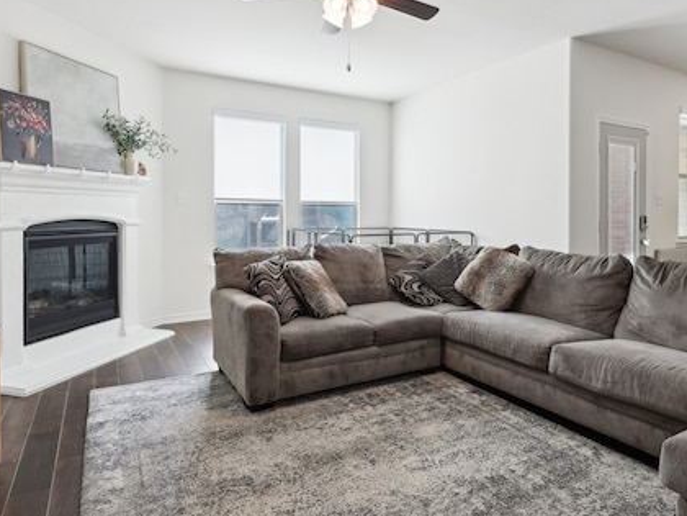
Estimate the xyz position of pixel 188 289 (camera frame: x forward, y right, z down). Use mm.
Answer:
(5044, -1637, 314)

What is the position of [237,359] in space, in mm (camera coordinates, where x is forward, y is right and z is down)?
(2776, -608, 577)

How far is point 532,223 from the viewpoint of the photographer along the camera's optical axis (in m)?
4.37

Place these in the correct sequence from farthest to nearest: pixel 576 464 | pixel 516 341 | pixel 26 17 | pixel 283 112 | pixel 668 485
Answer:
pixel 283 112, pixel 26 17, pixel 516 341, pixel 576 464, pixel 668 485

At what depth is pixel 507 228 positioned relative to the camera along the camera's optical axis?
4617 millimetres

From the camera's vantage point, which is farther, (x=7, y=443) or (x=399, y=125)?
(x=399, y=125)

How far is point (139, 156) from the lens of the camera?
4548 mm

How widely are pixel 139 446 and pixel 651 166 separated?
197 inches

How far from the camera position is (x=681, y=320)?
2448 millimetres

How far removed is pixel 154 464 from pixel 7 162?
7.58 feet

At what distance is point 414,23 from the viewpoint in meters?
3.60

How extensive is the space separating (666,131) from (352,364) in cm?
418

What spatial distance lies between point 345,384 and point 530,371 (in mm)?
1081

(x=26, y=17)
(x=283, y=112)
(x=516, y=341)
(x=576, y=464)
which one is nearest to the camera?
(x=576, y=464)

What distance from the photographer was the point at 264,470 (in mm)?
2088

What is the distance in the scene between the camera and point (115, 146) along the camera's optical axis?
411cm

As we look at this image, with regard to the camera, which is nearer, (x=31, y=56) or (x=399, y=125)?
(x=31, y=56)

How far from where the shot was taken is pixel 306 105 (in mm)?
5605

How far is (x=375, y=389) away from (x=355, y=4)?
2.25 metres

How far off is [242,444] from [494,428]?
126 cm

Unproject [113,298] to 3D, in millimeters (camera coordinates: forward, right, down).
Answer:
(4248, -2045, 351)

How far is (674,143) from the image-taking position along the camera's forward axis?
15.7ft

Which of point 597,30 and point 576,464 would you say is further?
point 597,30
